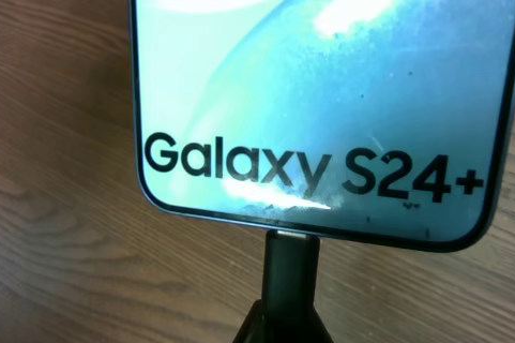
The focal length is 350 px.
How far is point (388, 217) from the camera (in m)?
0.068
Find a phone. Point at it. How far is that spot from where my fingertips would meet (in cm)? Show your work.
Where the fingertips would meet: at (291, 318), depth ≈ 9.5 cm
Phone: at (324, 106), depth ≈ 6.7 cm
Forward = object depth - fingertip depth = 6.7 - 9.5 = -2.8 cm
Right of the fingertips ≈ 0.6 cm
Down from the fingertips ≈ -5.1 cm
Straight-line distance = √(forward² + right² + down²) = √((-2.8)² + 0.6² + (-5.1)²) = 5.8 cm
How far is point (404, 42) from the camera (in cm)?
6.2
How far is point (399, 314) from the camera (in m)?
0.201
